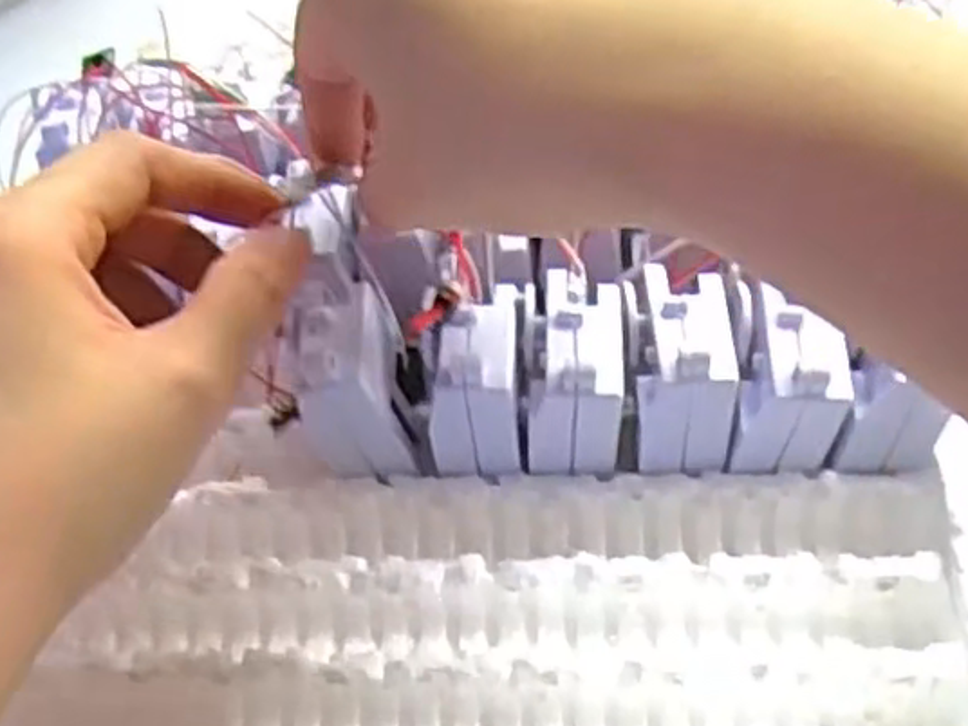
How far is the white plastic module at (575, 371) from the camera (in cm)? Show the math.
Opposite edges: (581, 276), (558, 474)
Physical size ≈ 5.3 cm
Apparent size = sqrt((581 - 558)^2 + (474 - 276)^2) = 199 px
Focal length ≈ 1100 px
Distance = focal length * physical size / apparent size = 1100 * 5.3 / 199 = 29.3 cm
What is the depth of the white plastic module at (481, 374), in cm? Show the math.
Opposite edges: (474, 304), (480, 476)
Physical size ≈ 4.6 cm
Apparent size = sqrt((480 - 474)^2 + (476 - 304)^2) = 172 px
Distance = focal length * physical size / apparent size = 1100 * 4.6 / 172 = 29.4 cm
